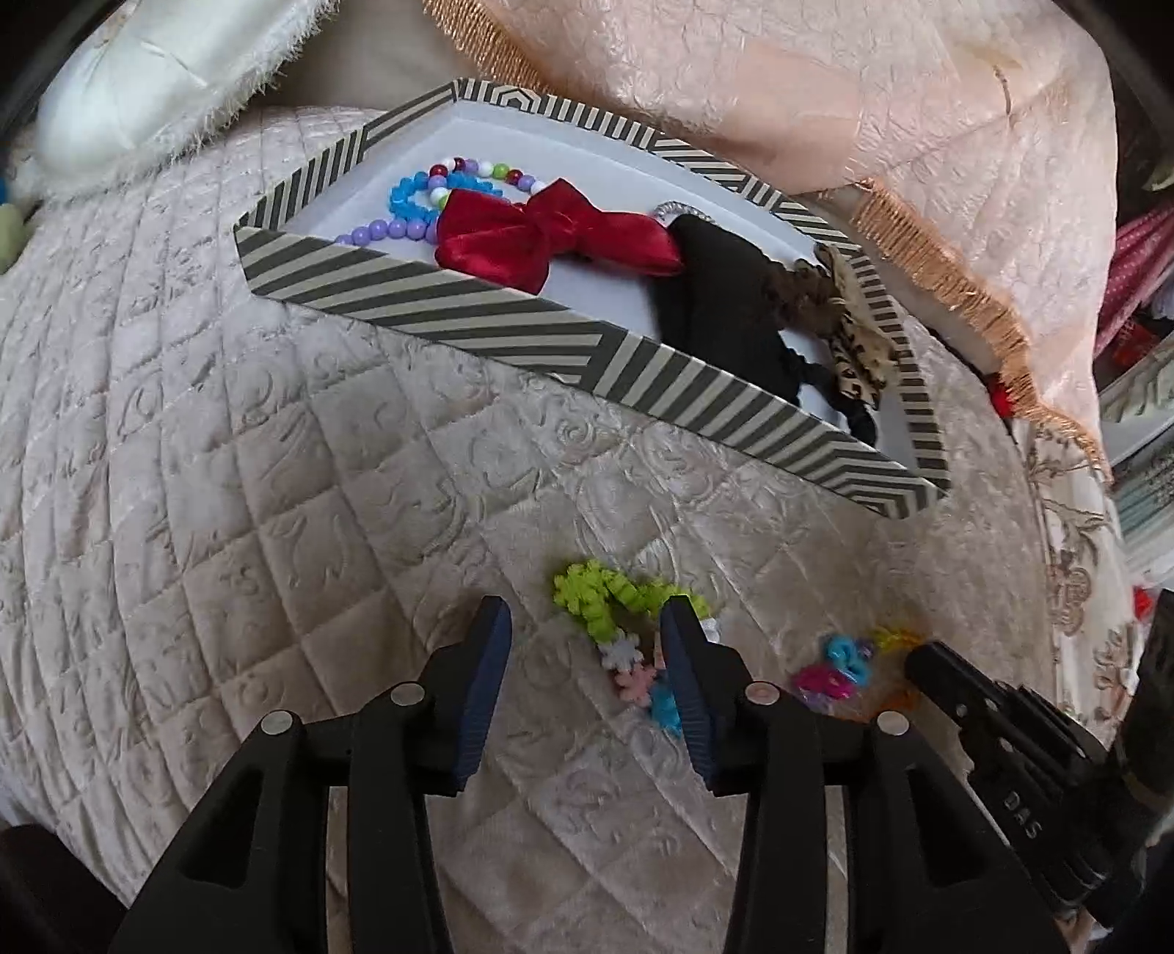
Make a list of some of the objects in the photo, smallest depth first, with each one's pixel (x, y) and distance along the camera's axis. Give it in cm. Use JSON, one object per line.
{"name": "colorful bead bracelet", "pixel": [587, 591], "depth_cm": 13.1}
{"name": "colorful bead bracelet", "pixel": [844, 670], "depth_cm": 14.4}
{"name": "striped box lid", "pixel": [607, 361], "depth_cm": 14.5}
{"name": "red velvet bow", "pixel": [499, 241], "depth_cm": 15.0}
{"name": "black fabric hair accessory", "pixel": [719, 311], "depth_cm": 16.4}
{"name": "colorful bead bracelet", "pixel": [409, 219], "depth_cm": 16.7}
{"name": "silver ring", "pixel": [666, 211], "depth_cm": 24.0}

